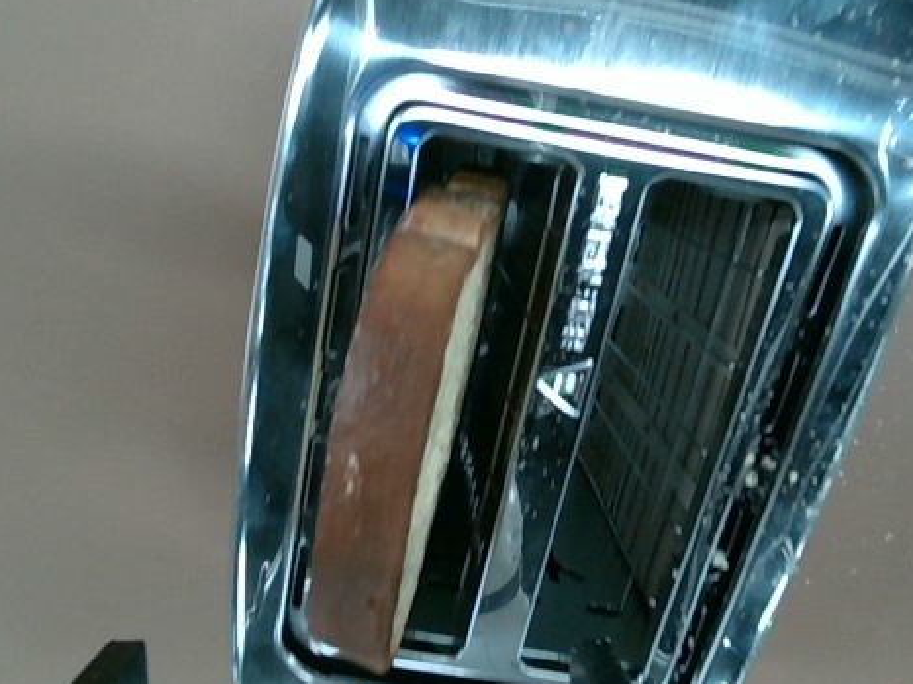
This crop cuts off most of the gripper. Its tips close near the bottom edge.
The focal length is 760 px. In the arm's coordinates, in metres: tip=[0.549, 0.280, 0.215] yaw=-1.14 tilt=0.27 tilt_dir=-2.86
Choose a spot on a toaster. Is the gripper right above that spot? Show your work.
Toaster: at (872, 167)
Spot straight below the gripper: (360, 659)
Gap right in the image ≈ 0.114 m
Gap up in the image ≈ 0.099 m
Image right, in the arm's axes = (cos(yaw), sin(yaw)) = (cos(-1.14), sin(-1.14)) = (0.418, -0.909)
Image up, in the arm's axes = (-sin(yaw), cos(yaw)) = (0.909, 0.418)
Move = gap right * image right + gap up * image up = 0.114 * (0.418, -0.909) + 0.099 * (0.909, 0.418) = (0.138, -0.062) m
Target = tip + move = (0.549, 0.280) + (0.138, -0.062) = (0.687, 0.218) m
Length of the move = sqrt(0.138^2 + (-0.062)^2) = 0.151 m
Lined up (within 0.02 m)? 0.151 >= 0.02, so no
